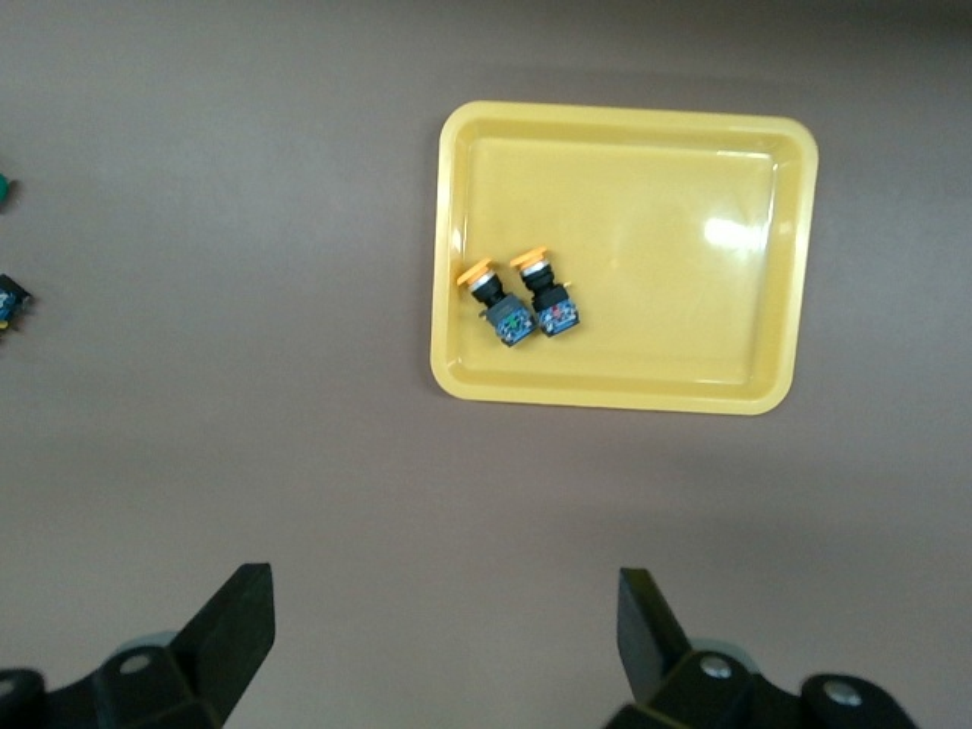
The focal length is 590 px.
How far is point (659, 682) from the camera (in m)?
0.111
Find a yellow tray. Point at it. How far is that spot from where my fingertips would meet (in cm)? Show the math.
Where the fingertips would meet: at (451, 580), depth ~ 16.4 cm
Yellow tray: at (760, 395), depth ~ 55.0 cm
Ahead = object depth - fingertip depth = 55.0 - 16.4 = 38.6 cm
Right of the fingertips ~ 26.5 cm
Down from the fingertips ~ -3.3 cm
Distance = sqrt(ahead**2 + right**2 + down**2) = sqrt(38.6**2 + 26.5**2 + (-3.3)**2) = 46.9 cm
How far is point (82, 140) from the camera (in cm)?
55.0
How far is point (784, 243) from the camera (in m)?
0.541
